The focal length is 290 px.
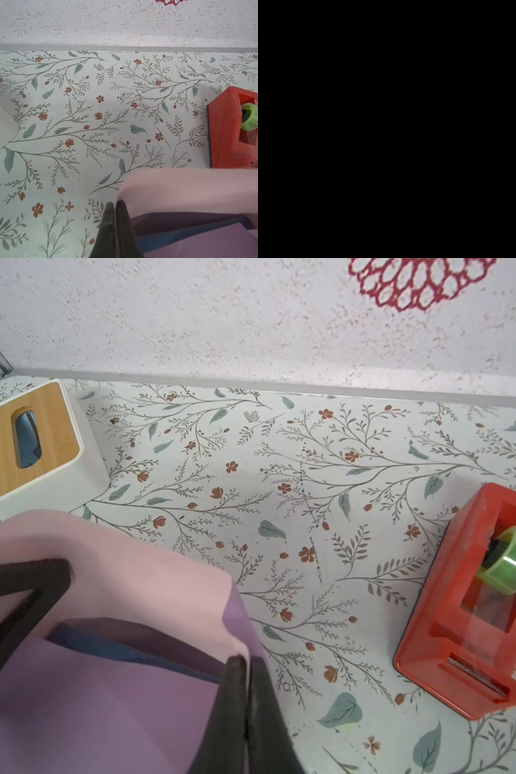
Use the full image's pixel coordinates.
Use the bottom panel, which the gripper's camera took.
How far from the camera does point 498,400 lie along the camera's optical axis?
394 mm

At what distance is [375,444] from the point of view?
0.360 meters

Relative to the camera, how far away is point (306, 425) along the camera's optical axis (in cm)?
38.6

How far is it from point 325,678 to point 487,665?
11.1 cm

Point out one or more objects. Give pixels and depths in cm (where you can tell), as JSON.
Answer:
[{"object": "gift box", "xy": [122, 650]}, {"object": "red tape dispenser", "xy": [480, 602], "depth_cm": 20.2}]

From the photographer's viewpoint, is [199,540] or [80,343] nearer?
[199,540]

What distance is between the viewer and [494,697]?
181mm

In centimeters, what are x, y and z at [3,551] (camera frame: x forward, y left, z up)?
(11.3, 10.3, -1.3)

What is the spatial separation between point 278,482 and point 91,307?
0.402 metres

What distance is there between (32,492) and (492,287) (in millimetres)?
553

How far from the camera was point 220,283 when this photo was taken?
14.80 inches

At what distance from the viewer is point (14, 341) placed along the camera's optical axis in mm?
520

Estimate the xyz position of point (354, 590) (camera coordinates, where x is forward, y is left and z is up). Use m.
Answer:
(0.277, -0.090, -0.065)

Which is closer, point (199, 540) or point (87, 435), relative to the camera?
point (199, 540)

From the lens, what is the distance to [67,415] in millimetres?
354

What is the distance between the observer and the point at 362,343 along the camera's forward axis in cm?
40.1

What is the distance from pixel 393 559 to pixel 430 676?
103 millimetres

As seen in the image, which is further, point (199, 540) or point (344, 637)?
point (199, 540)
